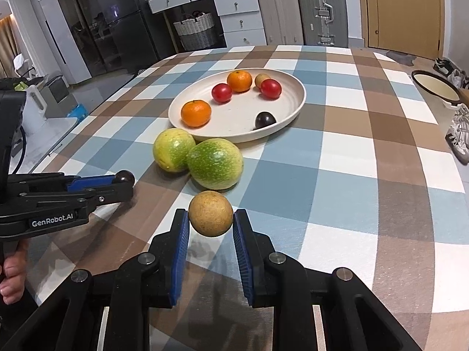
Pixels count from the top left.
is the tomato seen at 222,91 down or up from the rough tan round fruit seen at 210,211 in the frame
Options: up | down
up
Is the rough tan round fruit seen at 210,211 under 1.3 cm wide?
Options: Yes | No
No
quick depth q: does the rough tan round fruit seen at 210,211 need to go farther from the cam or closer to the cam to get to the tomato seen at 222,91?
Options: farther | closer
farther
